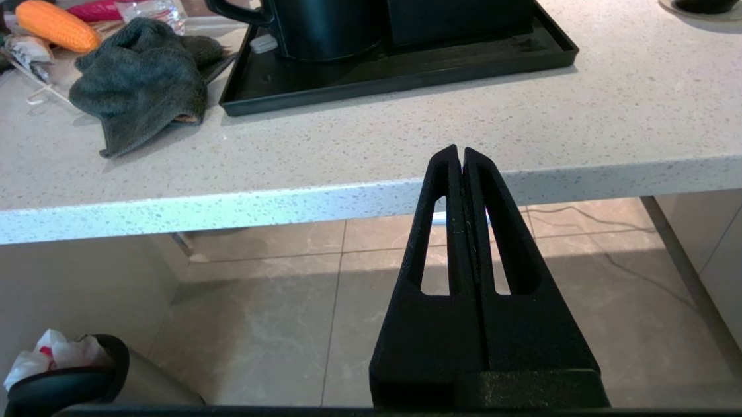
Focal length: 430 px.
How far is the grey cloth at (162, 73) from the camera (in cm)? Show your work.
Actual size ≈ 14.9 cm
Edges: (91, 114), (218, 42)
Size in pixels = √((218 - 91)² + (114 - 42)²) = 146 px
Distance from the camera = focal length × actual size / size in pixels = 430 × 14.9 / 146 = 43.9 cm
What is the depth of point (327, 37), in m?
0.461
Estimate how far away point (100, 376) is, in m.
0.801
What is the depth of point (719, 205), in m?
0.999
